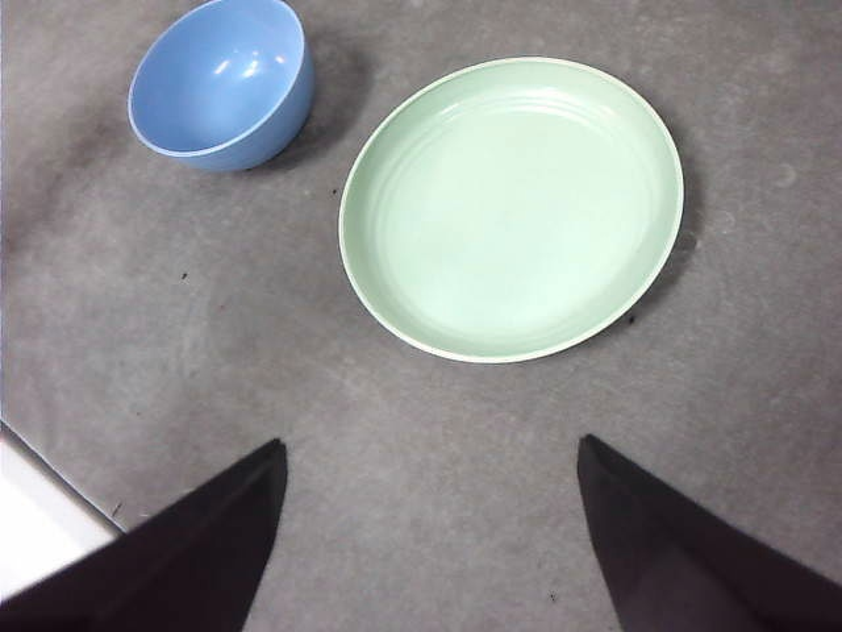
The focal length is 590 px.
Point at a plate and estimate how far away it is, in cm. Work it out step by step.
Position in the image: (512, 210)
Edge pixels: (340, 210), (682, 210)
Size in the image = 682 - 340 = 342 px
Physical size ~ 19.8 cm
Distance from the camera = focal length * physical size / size in the image = 590 * 19.8 / 342 = 34.2 cm
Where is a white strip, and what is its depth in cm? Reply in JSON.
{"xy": [33, 528], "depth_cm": 38.1}
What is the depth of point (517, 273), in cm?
35.1
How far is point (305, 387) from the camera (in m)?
0.365
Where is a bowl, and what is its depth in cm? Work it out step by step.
Position in the image: (221, 82)
Edge pixels: (130, 85), (313, 85)
Size in the image = 313 - 130 = 183 px
Physical size ~ 13.4 cm
Distance from the camera = focal length * physical size / size in the image = 590 * 13.4 / 183 = 43.2 cm
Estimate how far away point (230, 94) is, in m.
0.461
